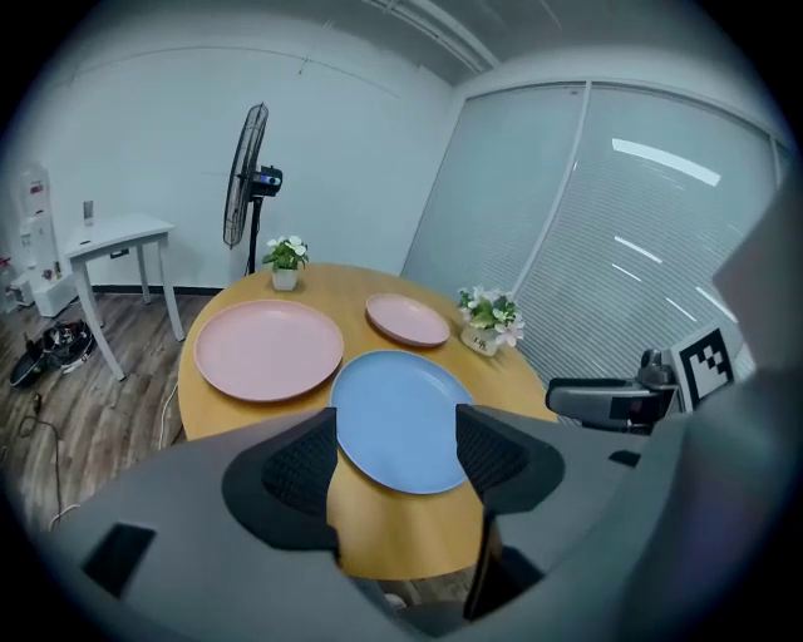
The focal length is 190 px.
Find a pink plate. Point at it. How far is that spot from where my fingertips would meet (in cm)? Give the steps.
Where the fingertips would meet: pixel (412, 404), depth ≈ 11.0 cm
Pink plate: pixel (405, 320), depth ≈ 55.5 cm
Ahead = object depth - fingertip depth = 55.5 - 11.0 = 44.5 cm
Right of the fingertips ≈ 1.1 cm
Down from the fingertips ≈ -4.6 cm
Distance = √(ahead² + right² + down²) = √(44.5² + 1.1² + (-4.6)²) = 44.8 cm
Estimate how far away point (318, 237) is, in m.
1.47
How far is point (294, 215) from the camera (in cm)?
131.0
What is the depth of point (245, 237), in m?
1.23
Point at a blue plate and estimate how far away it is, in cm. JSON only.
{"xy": [394, 400], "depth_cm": 29.3}
